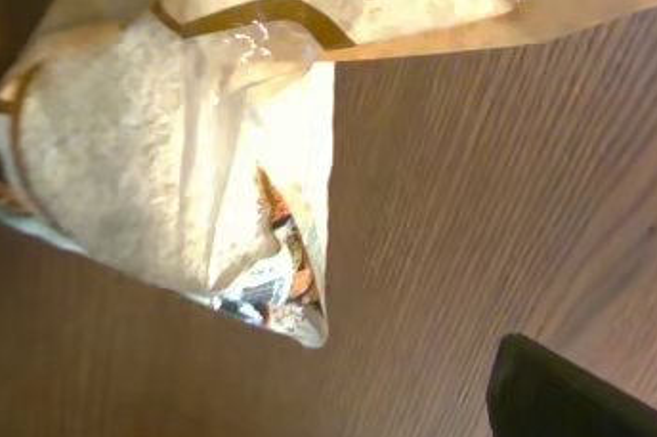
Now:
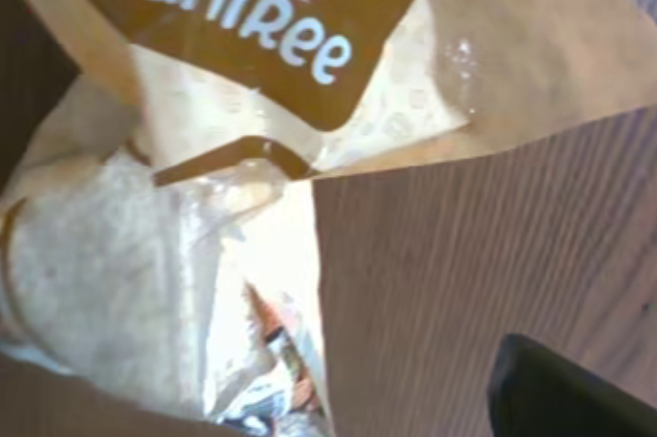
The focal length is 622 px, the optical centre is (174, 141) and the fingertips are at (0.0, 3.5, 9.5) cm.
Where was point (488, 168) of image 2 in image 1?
[517, 75]
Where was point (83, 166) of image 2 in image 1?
[103, 33]
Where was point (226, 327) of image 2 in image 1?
[234, 209]
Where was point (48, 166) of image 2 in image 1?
[67, 32]
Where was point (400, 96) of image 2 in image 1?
out of view
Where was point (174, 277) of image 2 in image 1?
[188, 153]
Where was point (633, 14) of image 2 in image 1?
out of view
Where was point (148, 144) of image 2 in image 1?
out of view
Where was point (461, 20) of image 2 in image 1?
out of view
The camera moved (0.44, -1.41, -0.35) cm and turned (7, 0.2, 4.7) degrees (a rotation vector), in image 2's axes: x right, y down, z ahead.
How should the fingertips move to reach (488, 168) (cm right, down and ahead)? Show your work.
Match in image 1: (517, 75)
Lens distortion: small
With the camera's turn undone = (517, 75) rotated by (-7, -0.2, -4.7) degrees = (508, 124)
Parallax in y = 124 - 168 = -44 px
Pixels from centre = 124 - 141 = -17 px
Depth = (focal length * move down - pixels from centre * move ahead) / parallax = (622 * (-1.41) - (-17) * (-0.35)) / (-44) = (-877.02 - 5.95) / (-44) = -882.97 / (-44) = 20.1 cm
Right of the camera = (x - centre x) * depth / focal length = (488 - 174) * 20.1 / 622 = 10.1 cm
Down from the camera = (y - centre y) * depth / focal length = (168 - 141) * 20.1 / 622 = 0.9 cm
From the fingertips = (right, down, depth) - fingertips = (10.1, 0.9, 20.1) - (0.0, 3.5, 9.5) = (10.1, -2.6, 10.6) cm
Is that point where the fingertips would close? no
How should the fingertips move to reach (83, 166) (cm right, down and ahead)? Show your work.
Match in image 1: (103, 33)
Lens distortion: small
With the camera's turn undone = (103, 33) rotated by (-7, -0.2, -4.7) degrees = (96, 116)
Parallax in y = 116 - 166 = -50 px
Pixels from centre = 116 - 141 = -25 px
Depth = (focal length * move down - pixels from centre * move ahead) / parallax = (622 * (-1.41) - (-25) * (-0.35)) / (-50) = (-877.02 - 8.75) / (-50) = -885.77 / (-50) = 17.7 cm
Right of the camera = (x - centre x) * depth / focal length = (83 - 174) * 17.7 / 622 = -2.6 cm
Down from the camera = (y - centre y) * depth / focal length = (166 - 141) * 17.7 / 622 = 0.7 cm
From the fingertips = (right, down, depth) - fingertips = (-2.6, 0.7, 17.7) - (0.0, 3.5, 9.5) = (-2.6, -2.8, 8.2) cm
Is that point where the fingertips would close? no
